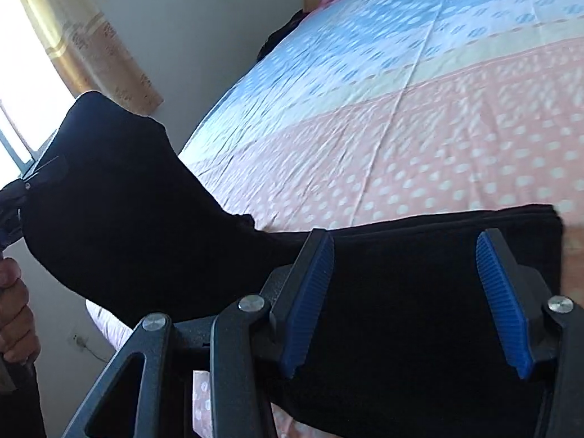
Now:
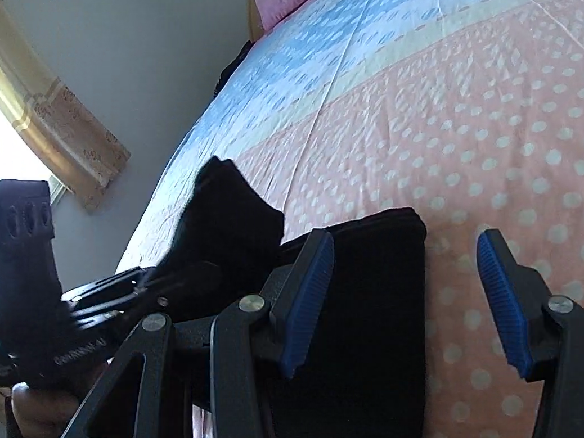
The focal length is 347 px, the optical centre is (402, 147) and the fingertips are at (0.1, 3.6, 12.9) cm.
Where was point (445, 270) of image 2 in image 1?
[576, 271]
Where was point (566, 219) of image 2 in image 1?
out of view
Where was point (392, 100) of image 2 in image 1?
[495, 96]
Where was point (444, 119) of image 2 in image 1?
[561, 125]
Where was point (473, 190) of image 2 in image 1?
out of view
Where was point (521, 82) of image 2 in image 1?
out of view
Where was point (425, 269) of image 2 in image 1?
[561, 267]
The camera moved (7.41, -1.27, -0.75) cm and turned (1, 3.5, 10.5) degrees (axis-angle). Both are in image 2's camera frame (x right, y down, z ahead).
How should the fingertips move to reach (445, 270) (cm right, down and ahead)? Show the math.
In image 1: (576, 271)
Lens distortion: too large to triangulate
Depth ≈ 17.6 cm
Right of the camera ≈ 2.3 cm
Down from the camera ≈ 6.6 cm
Offset = (right, down, depth) − fingertips = (2.3, 6.6, 17.6) − (0.1, 3.6, 12.9) = (2.2, 3.0, 4.7) cm
Would the fingertips close on that exact spot? no
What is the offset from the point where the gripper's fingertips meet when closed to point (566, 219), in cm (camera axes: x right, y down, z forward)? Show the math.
In image 1: out of view, so can't triangulate
Depth ≈ 15.4 cm
Right of the camera ≈ 8.0 cm
Down from the camera ≈ 3.6 cm
Offset = (right, down, depth) − fingertips = (8.0, 3.6, 15.4) − (0.1, 3.6, 12.9) = (7.9, 0.0, 2.5) cm
Would the fingertips close on that exact spot? no
